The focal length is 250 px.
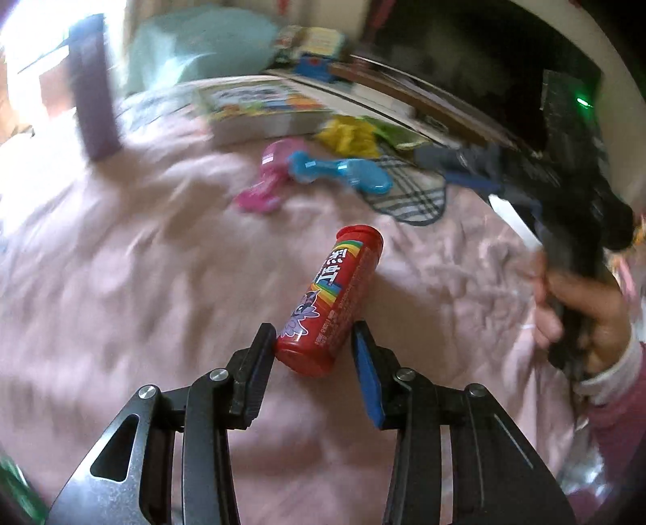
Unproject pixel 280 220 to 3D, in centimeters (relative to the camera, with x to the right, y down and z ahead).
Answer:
(-2.2, -3.4, 18.2)

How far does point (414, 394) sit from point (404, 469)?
0.027 metres

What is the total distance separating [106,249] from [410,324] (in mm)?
221

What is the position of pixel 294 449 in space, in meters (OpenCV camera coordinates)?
(-0.008, 0.090, 0.098)

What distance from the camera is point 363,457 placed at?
0.325ft

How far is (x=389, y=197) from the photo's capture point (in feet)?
0.745

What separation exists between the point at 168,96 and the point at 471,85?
4.064 feet

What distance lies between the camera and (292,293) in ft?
0.493

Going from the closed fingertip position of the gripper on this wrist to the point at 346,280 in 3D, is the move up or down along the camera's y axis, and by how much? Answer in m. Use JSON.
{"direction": "up", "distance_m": 0.028}

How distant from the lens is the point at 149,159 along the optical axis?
0.204 m

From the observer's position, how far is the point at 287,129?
0.255m

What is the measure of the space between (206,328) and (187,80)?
1.437 metres

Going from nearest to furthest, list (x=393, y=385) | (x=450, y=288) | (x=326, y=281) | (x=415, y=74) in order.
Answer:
(x=393, y=385)
(x=326, y=281)
(x=450, y=288)
(x=415, y=74)

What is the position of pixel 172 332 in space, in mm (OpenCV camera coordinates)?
(-78, 37, 122)

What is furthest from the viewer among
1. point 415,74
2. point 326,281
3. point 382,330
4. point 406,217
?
point 415,74

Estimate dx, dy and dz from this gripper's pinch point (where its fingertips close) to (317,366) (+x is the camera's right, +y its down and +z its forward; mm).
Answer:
(3, 6, -34)

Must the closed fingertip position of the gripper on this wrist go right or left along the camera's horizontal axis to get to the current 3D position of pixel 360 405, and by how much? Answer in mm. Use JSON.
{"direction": "right", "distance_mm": 27}

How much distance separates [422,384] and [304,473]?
0.078m

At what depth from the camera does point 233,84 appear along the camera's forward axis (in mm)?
303

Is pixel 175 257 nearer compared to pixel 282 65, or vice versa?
pixel 175 257

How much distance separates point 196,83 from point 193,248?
1.380 feet

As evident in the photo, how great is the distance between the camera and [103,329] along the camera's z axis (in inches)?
4.32

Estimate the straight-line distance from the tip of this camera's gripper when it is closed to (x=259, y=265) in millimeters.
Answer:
55

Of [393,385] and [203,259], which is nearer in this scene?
[393,385]

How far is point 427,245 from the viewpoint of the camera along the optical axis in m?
0.197

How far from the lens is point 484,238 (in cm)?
22.1

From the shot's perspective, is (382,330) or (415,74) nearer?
(382,330)
